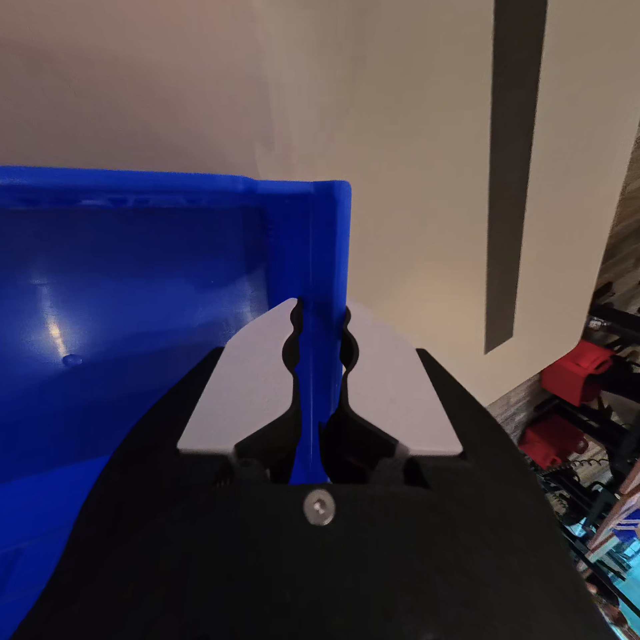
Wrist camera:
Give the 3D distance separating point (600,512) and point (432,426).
355.1 centimeters
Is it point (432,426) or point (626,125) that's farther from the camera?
Point (626,125)
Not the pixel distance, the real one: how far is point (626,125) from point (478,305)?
21.6 centimeters
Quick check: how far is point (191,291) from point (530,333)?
42.1 centimeters
